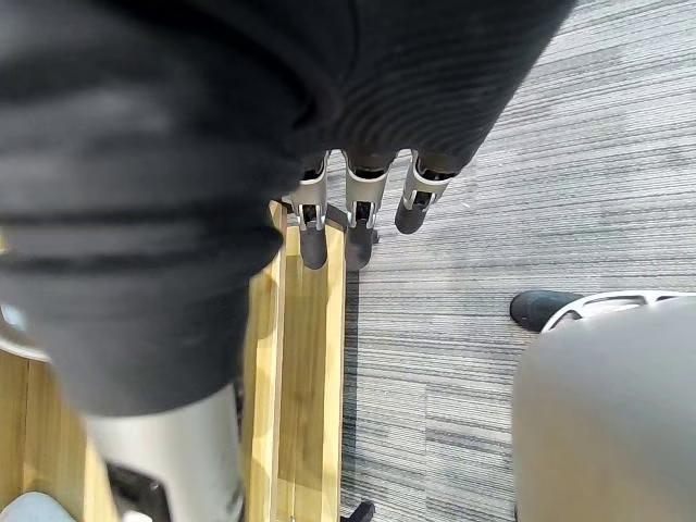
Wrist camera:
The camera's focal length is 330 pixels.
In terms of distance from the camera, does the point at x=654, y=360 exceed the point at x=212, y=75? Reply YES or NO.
YES
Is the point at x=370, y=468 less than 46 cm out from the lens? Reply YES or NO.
NO
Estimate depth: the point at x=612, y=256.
45.6 cm
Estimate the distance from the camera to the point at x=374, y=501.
60.9 cm
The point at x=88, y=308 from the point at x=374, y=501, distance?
71.1 cm
